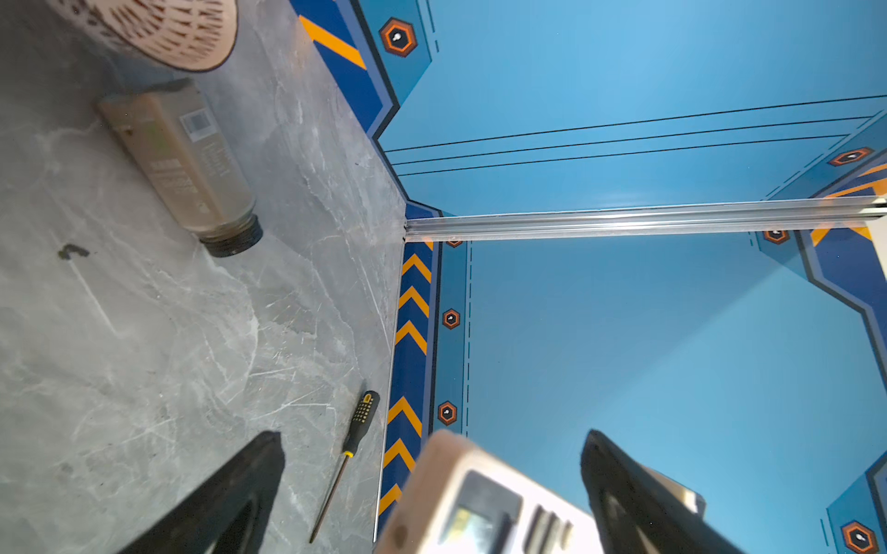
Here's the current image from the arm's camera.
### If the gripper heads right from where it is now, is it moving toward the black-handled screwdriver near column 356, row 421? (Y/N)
N

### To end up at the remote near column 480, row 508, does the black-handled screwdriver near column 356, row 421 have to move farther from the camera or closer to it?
closer

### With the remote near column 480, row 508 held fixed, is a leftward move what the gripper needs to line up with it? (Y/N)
N

